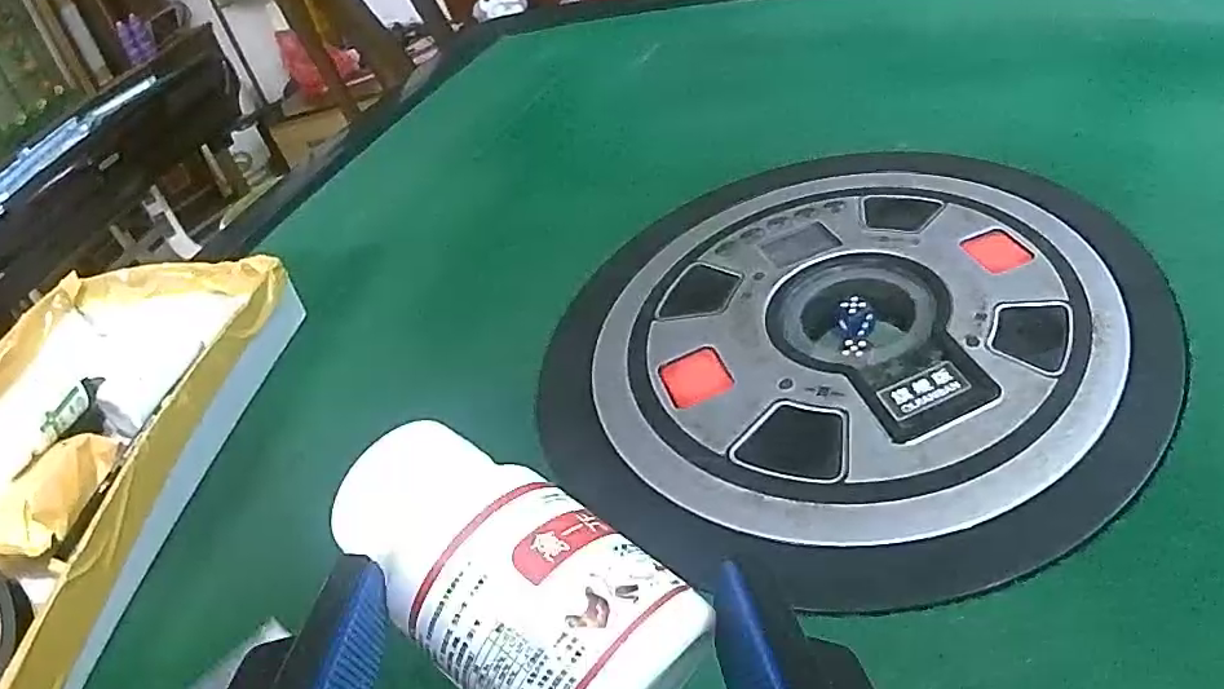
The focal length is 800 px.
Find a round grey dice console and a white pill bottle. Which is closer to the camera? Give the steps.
Round grey dice console: pixel (860, 380), depth ~ 23.6 cm
White pill bottle: pixel (524, 587), depth ~ 10.6 cm
Depths: 10.6 < 23.6
Closer: white pill bottle
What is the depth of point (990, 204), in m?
0.276
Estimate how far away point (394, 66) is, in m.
1.190
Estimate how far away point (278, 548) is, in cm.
27.5
